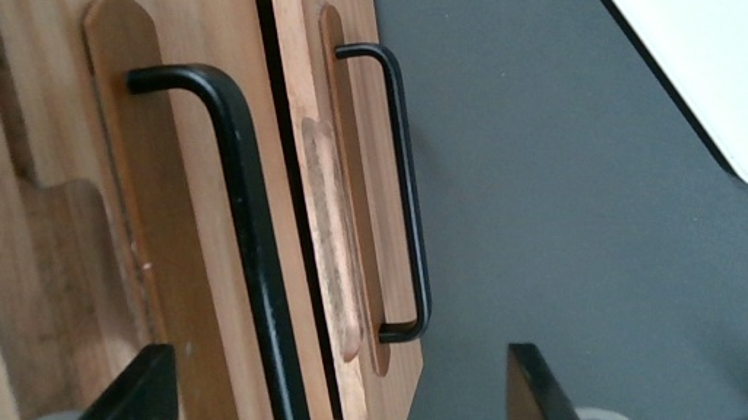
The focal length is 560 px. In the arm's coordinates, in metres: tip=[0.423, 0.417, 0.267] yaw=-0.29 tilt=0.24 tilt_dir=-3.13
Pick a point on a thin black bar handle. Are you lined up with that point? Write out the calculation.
Thin black bar handle: at (220, 94)
Where the gripper would land: (419, 203)
Error right in the image ≈ -0.032 m
Error up in the image ≈ 0.072 m
Image right, in the arm's axes = (cos(yaw), sin(yaw)) = (cos(-0.29), sin(-0.29)) = (0.958, -0.286)
Image up, in the arm's axes = (-sin(yaw), cos(yaw)) = (0.286, 0.958)
Move = error right × image right + error up × image up = -0.032 × (0.958, -0.286) + 0.072 × (0.286, 0.958) = (-0.010, 0.078) m
New position = tip + move = (0.423, 0.417) + (-0.010, 0.078) = (0.413, 0.495) m
Distance to move = √((-0.010)² + 0.078²) = 0.079 m
Lined up (within 0.02 m)? 0.079 ≥ 0.02, so no
